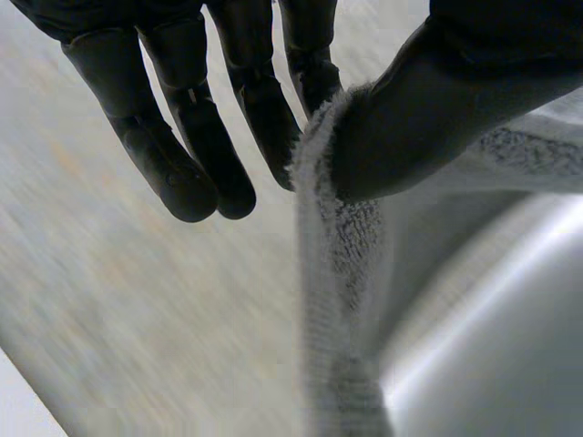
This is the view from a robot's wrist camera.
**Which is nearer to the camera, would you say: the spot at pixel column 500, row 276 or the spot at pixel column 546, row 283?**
the spot at pixel column 546, row 283

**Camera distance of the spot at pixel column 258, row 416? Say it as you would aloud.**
fifty-three centimetres

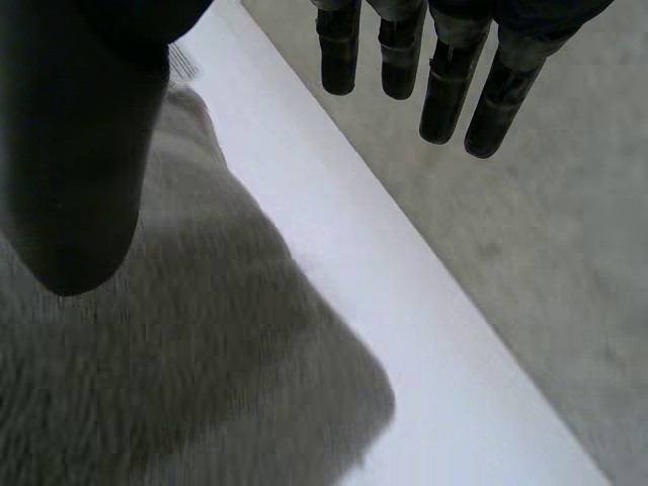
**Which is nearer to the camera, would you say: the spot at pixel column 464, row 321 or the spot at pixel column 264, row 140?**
the spot at pixel column 264, row 140

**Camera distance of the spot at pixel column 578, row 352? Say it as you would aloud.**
fifty-six centimetres

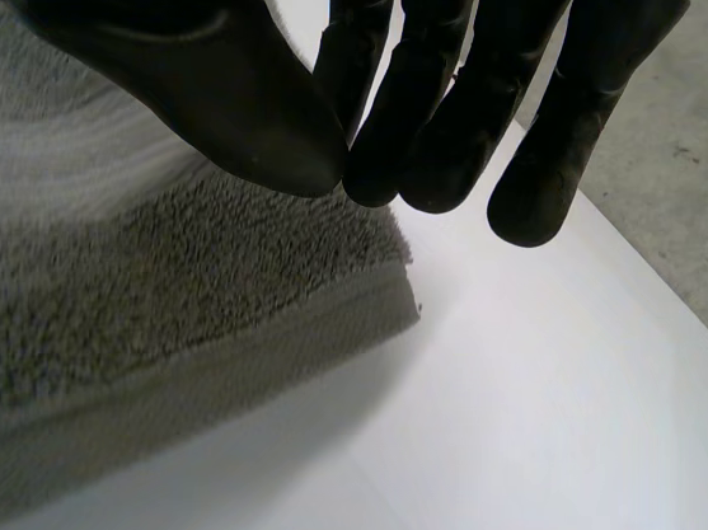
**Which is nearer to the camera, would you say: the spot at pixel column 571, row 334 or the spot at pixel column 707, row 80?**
the spot at pixel column 571, row 334

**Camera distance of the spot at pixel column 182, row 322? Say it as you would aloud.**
fourteen centimetres

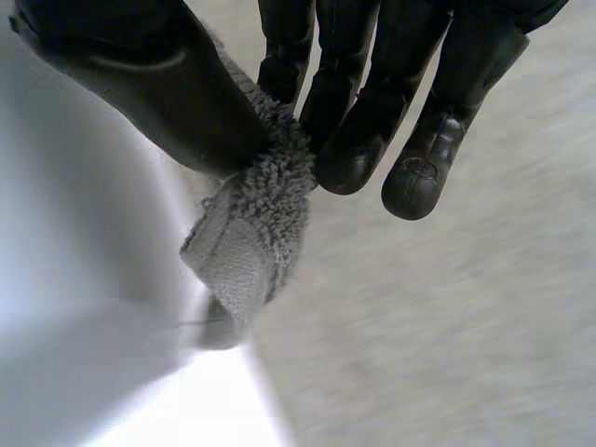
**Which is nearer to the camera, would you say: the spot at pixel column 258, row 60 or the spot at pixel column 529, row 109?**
the spot at pixel column 529, row 109

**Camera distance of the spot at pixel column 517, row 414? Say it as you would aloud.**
fifty centimetres

